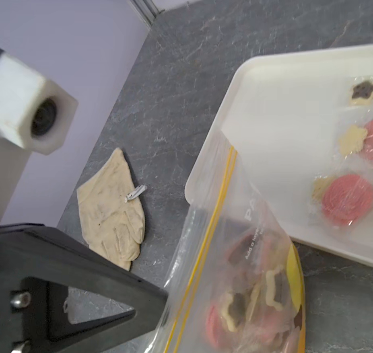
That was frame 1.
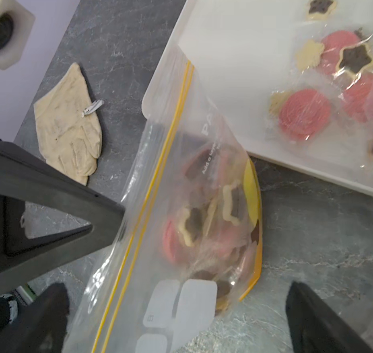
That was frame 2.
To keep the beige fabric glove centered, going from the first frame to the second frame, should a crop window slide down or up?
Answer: Up
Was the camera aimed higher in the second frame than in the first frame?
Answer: No
